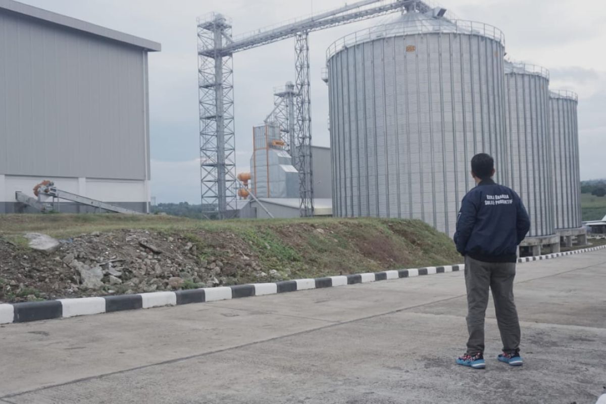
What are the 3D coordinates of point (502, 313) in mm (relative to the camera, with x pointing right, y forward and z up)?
(1555, 4348, -873)

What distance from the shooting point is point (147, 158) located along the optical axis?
2909 cm

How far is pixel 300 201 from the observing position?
131 ft

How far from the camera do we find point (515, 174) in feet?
109

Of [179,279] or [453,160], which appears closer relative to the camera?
[179,279]

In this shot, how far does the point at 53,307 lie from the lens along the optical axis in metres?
6.61

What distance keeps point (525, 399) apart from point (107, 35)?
1075 inches

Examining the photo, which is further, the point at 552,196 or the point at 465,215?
the point at 552,196

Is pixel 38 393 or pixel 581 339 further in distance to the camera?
pixel 581 339

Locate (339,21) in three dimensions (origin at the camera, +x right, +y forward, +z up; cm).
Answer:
(239, 3631, 1174)

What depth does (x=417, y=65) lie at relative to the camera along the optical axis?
85.7 ft

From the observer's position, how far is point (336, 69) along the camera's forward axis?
29.0 meters

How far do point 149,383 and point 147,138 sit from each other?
2664cm

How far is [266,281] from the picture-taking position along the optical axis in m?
10.0

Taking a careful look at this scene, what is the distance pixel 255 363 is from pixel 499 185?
2371 mm

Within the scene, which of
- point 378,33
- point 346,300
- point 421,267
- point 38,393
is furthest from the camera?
point 378,33

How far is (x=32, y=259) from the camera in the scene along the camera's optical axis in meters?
7.82

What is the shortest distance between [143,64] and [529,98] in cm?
2439

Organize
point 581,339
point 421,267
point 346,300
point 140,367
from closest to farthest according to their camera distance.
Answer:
point 140,367 < point 581,339 < point 346,300 < point 421,267

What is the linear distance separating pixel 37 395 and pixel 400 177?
2352 centimetres

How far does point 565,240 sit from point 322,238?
35593mm

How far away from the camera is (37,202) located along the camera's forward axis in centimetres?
2317

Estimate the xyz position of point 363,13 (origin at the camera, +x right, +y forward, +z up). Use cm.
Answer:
(375, 3466, 1170)
